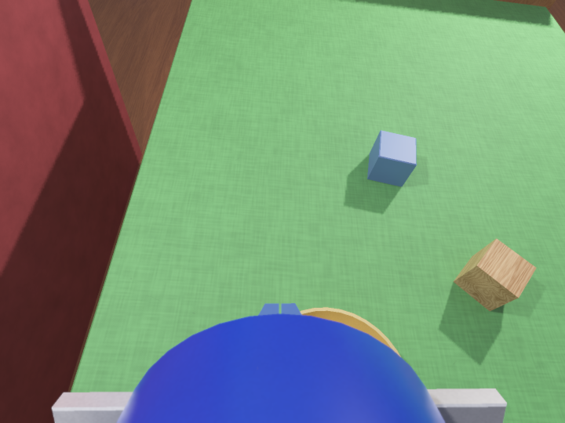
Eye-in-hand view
Q1. Let me know whether the block at (495, 275) is farther from the camera than 90cm.
A1. Nope.

Q2. Let me know whether pixel (333, 290) is farther from the camera than 60cm.
A2. Nope.

Q3. Let me know whether the cube at (391, 158) is farther from the camera than 30cm.
A3. Yep.

Q4. Let me know whether pixel (433, 263) is farther from the camera than 20cm.
A4. Yep.

Q5. Let me know whether pixel (85, 163) is farther from the camera than 60cm.
A5. Yep.

Q6. Let me know whether pixel (136, 172) is farther from the camera than 100cm.
A6. Yep.

